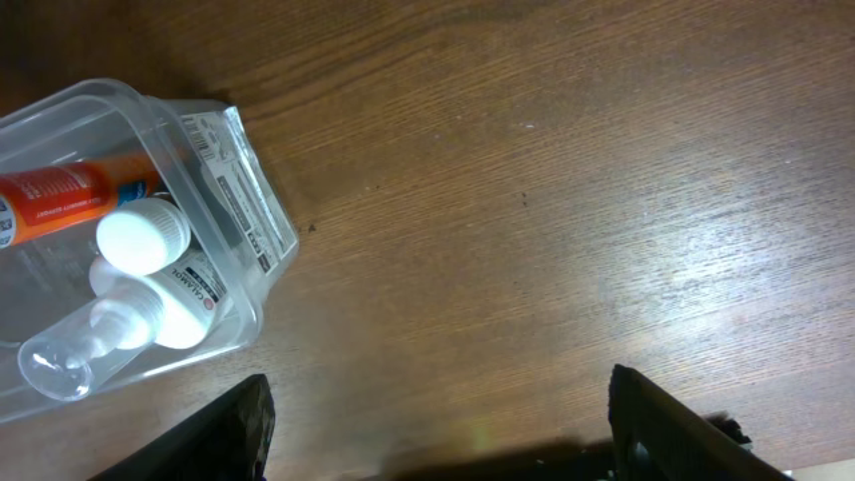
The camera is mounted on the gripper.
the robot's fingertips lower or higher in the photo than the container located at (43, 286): Lower.
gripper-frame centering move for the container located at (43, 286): Left: 11.5 inches, down: 3.9 inches.
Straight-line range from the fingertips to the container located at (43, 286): 14.7 inches.
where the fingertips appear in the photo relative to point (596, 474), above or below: Above.
